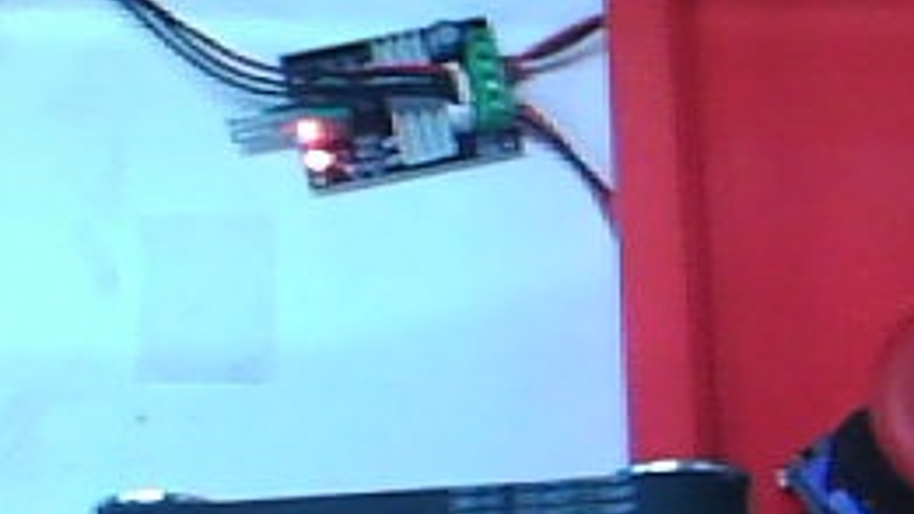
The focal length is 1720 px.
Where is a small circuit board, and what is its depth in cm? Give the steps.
Location: (355, 120)
Edge pixels: (236, 136), (511, 81)
Span in the image = √((511 - 236)² + (136 - 81)²) = 280 px
Physical span ≈ 6.3 cm
Distance from the camera = focal length · physical span / span in the image = 1720 · 6.3 / 280 = 38.7 cm
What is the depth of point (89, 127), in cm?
39.4
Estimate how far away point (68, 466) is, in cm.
37.1
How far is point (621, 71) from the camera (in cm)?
35.7
